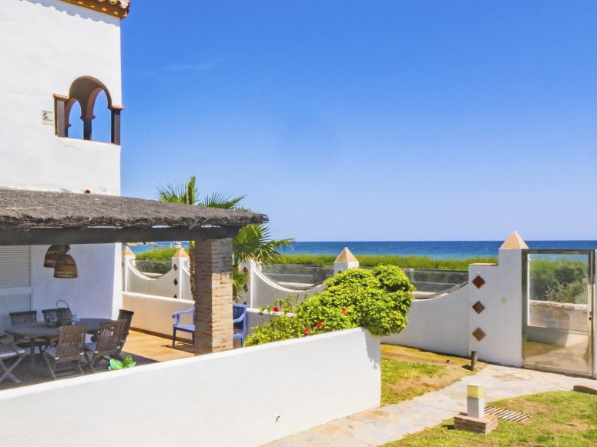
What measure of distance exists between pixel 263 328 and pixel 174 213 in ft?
8.01

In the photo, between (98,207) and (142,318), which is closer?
(98,207)

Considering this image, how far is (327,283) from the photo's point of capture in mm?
9477

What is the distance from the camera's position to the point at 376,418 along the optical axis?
28.2ft

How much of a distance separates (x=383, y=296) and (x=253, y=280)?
8841 millimetres

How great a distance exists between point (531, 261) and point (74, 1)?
11.7 meters

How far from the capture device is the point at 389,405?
927cm

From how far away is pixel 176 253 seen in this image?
1697 centimetres

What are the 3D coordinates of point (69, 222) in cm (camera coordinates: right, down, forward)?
(-313, -1, 675)

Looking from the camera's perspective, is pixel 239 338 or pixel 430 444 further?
pixel 239 338

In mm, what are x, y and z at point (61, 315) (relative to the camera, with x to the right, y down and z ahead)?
(-4925, 1894, 10320)

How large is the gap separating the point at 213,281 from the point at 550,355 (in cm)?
775

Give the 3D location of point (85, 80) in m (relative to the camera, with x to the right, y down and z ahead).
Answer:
(-4.92, -3.31, 11.27)

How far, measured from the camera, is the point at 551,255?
483 inches

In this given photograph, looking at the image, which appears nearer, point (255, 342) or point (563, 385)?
point (255, 342)

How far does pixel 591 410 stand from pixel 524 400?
985 millimetres

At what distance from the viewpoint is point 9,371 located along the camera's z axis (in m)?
8.00

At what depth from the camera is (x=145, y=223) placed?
7.78m

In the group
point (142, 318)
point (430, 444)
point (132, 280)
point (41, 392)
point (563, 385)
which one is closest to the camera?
point (41, 392)

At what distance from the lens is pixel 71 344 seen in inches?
329

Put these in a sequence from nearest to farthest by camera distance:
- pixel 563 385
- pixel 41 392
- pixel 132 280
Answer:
pixel 41 392
pixel 563 385
pixel 132 280

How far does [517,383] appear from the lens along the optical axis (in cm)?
1114

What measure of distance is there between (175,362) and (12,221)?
2.69m
